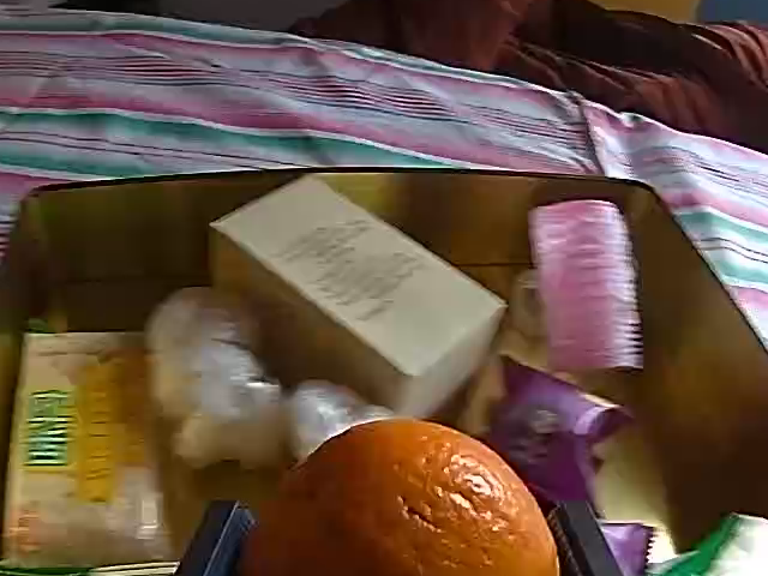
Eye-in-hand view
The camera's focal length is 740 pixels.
**Question:** Determine the physical width of the pink roller at (582,249). Don't use digits.
**Answer:** four centimetres

**Question:** How long is the pink roller at (582,249), measured along its longest visible side? Don't use digits.
**Answer:** six centimetres

**Question:** When you look at this picture and think about how far things are from the camera, which would you say is nearer, the red blanket at (756,87) or the pink roller at (582,249)?
**Answer:** the pink roller

